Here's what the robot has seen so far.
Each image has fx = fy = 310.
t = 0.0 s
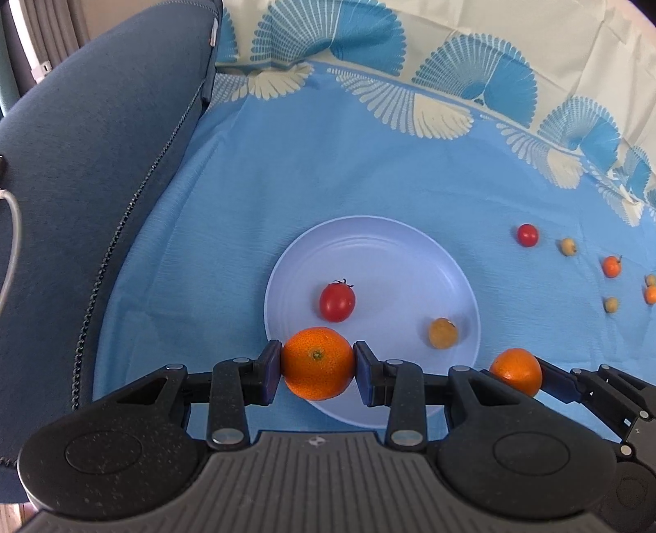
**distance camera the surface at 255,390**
9.5 cm

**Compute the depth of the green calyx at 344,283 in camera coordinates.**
27.8 cm

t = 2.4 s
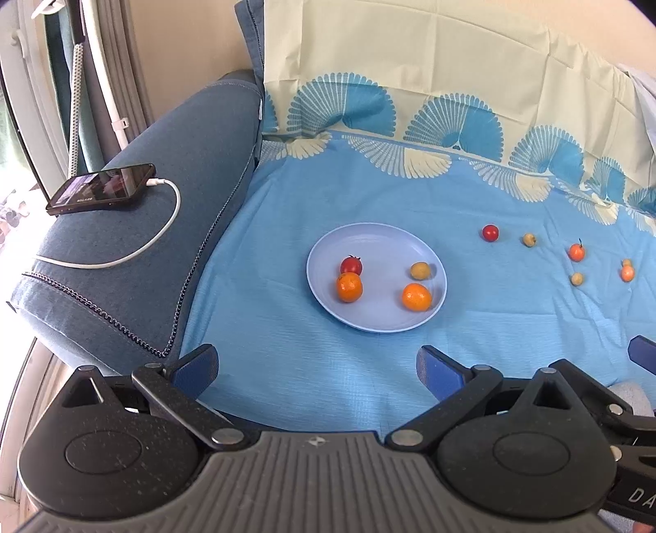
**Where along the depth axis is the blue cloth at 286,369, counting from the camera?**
33.5 cm

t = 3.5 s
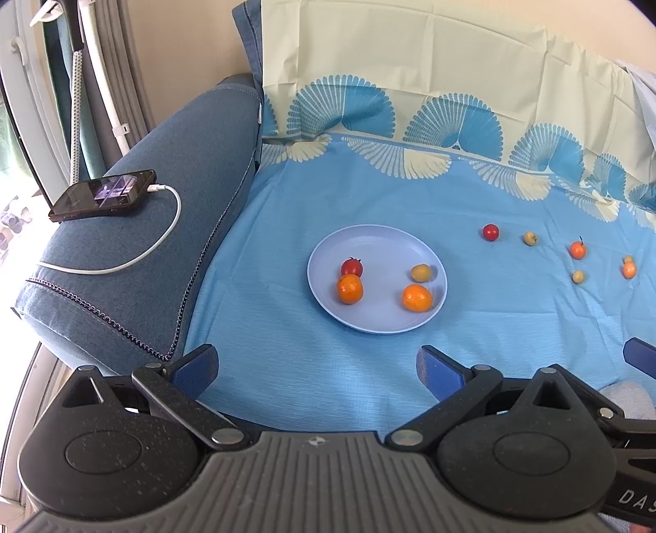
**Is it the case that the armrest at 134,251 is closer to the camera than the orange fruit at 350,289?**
yep

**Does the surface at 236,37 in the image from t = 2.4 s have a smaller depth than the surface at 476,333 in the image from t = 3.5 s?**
nope

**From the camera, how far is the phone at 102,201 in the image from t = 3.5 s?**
28.9 cm

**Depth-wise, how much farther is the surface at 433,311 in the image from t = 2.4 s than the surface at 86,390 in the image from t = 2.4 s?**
29.9 cm

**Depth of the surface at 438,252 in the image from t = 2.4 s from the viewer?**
47.0 cm

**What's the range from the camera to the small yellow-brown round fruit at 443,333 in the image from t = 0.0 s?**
25.1 cm

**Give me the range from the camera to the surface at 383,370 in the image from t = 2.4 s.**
33.4 cm

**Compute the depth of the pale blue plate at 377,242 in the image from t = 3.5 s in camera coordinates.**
47.0 cm

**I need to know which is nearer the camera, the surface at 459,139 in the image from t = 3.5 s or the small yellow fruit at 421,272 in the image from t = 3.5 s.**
the small yellow fruit at 421,272 in the image from t = 3.5 s

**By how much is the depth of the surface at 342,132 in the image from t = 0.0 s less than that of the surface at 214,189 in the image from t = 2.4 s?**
6.3 cm

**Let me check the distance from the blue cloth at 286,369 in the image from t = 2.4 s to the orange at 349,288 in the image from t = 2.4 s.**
12.6 cm

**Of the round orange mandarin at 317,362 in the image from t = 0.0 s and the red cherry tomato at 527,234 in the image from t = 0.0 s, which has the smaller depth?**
the round orange mandarin

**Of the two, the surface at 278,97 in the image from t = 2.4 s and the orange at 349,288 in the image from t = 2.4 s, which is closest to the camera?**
the orange at 349,288 in the image from t = 2.4 s

